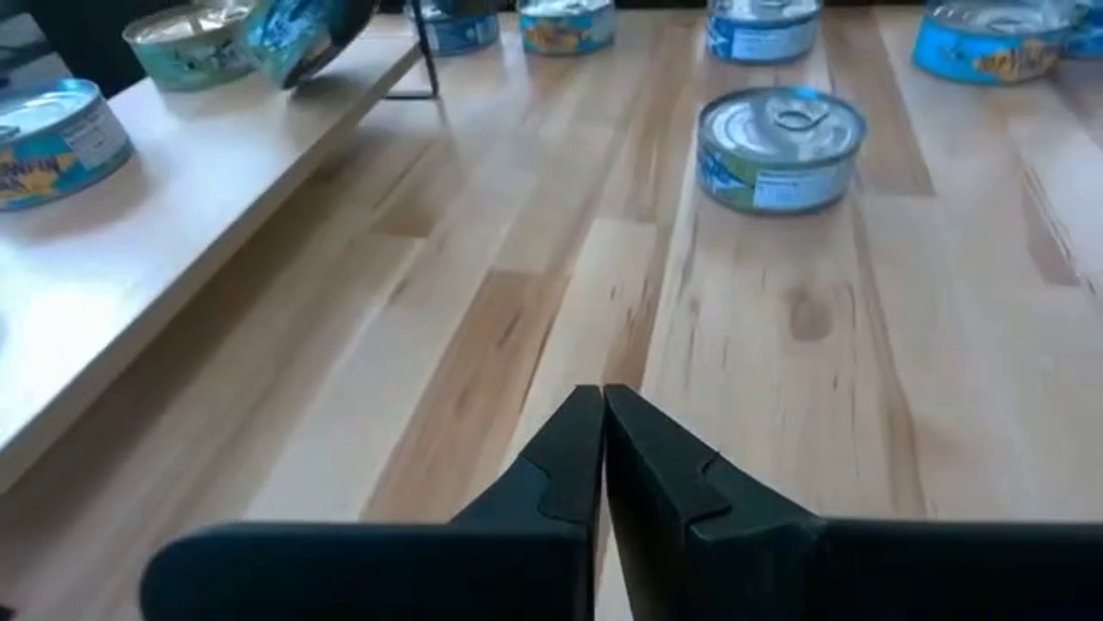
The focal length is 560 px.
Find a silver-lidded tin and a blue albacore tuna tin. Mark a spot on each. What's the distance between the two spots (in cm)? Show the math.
Silver-lidded tin: pixel (181, 40), depth: about 36.0 cm
Blue albacore tuna tin: pixel (760, 31), depth: about 41.2 cm
Offset across the image: about 39.8 cm
Depth offset = 41.2 - 36.0 = 5.2 cm
Distance = sqrt(offset across the image^2 + depth offset^2) = sqrt(39.8^2 + 5.2^2) = 40.1 cm
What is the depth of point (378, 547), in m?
0.035
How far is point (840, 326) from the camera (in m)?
0.236
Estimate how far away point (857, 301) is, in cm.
24.5
